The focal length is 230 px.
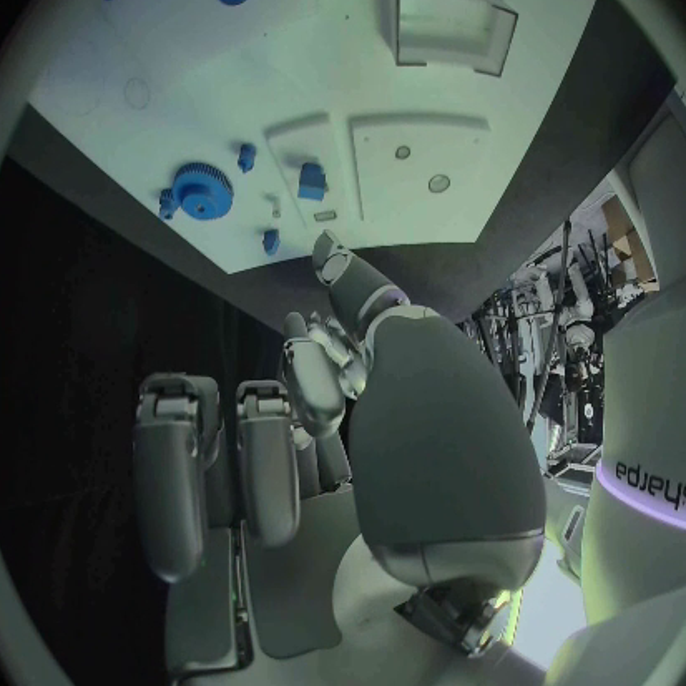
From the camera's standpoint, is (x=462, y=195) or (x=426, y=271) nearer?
(x=462, y=195)

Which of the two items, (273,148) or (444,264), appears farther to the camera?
(444,264)

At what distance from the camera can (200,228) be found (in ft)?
0.770

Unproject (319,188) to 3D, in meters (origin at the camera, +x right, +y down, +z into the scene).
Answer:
(-0.020, -0.101, 0.166)

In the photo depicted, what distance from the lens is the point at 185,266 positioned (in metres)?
0.311

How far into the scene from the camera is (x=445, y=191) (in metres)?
0.194

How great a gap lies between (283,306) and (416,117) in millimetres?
422

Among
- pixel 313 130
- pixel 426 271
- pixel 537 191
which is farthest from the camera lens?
pixel 426 271

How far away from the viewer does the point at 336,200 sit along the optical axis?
0.213 meters

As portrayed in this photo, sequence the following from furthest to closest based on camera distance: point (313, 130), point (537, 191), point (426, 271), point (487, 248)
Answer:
1. point (426, 271)
2. point (487, 248)
3. point (537, 191)
4. point (313, 130)

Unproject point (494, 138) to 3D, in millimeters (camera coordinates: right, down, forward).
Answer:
(124, -141, 132)

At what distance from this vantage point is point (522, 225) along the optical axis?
22.9 cm

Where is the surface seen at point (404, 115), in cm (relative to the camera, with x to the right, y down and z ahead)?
(4.5, -14.1, 13.5)

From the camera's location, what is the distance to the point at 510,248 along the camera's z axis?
279 millimetres

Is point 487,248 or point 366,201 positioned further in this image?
point 487,248

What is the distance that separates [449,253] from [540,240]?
0.151 meters

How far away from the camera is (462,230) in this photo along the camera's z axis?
9.88 inches

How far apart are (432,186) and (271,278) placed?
0.938 ft

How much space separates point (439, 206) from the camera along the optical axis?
0.706 feet

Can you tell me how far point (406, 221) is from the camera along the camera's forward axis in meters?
0.245

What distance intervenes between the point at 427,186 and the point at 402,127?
65mm

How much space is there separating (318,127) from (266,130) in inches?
1.66

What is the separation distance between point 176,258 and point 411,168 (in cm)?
33.8
